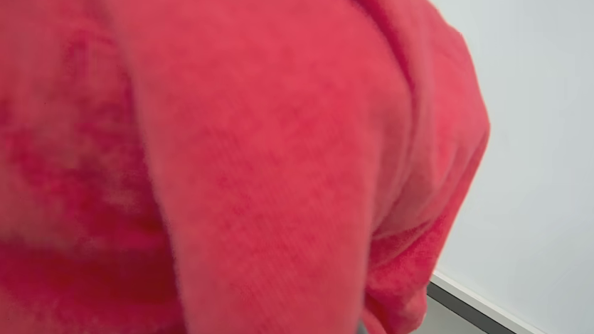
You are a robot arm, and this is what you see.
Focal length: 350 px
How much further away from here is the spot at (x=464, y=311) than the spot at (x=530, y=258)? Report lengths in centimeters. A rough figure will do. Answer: Just about 10 centimeters.
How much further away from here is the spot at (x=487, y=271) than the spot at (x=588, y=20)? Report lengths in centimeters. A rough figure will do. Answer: Just about 18 centimeters.
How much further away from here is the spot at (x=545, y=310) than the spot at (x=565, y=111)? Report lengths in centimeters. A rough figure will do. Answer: Just about 7 centimeters.
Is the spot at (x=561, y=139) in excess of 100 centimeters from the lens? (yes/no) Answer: No.
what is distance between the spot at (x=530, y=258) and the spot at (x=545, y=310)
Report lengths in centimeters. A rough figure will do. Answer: I get 10 centimeters.
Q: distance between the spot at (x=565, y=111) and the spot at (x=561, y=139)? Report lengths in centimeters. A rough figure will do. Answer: About 4 centimeters.
